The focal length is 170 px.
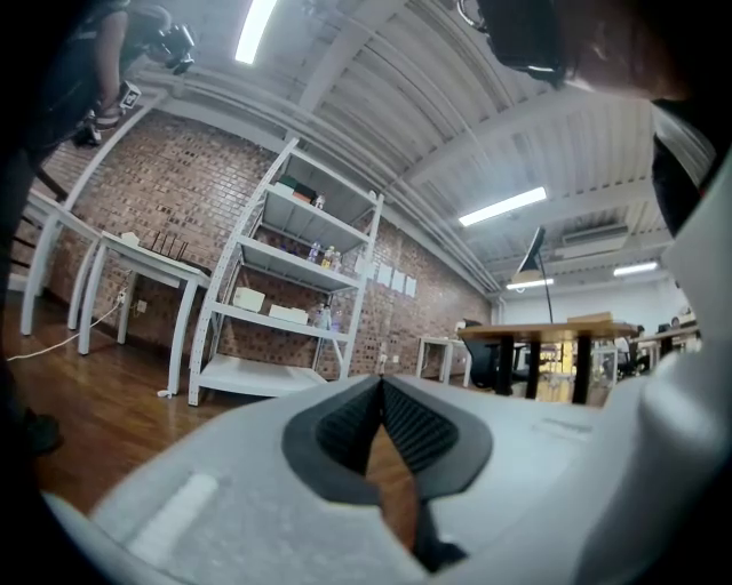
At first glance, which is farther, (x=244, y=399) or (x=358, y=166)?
(x=358, y=166)

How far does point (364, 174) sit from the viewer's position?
194.6cm

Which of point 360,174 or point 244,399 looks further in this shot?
point 360,174

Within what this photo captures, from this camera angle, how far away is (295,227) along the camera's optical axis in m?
1.425

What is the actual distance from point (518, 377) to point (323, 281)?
2025 millimetres

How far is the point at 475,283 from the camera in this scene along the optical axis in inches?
159.70

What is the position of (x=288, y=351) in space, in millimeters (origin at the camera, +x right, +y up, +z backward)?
(-738, -550, -1439)

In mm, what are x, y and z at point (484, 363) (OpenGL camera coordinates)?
(1131, -723, -1452)

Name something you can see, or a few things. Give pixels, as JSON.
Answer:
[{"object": "brick wall", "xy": [150, 193]}]

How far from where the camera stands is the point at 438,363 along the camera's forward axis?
8.902 feet

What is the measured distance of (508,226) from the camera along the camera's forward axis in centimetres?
247.1

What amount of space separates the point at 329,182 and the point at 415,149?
1293mm

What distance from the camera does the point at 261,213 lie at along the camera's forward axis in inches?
54.06

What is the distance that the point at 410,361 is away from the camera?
2359mm

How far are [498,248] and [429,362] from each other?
9.062 feet

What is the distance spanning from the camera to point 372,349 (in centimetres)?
200.4

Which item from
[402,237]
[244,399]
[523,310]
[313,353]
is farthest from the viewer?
[523,310]

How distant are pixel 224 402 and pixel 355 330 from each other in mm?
986
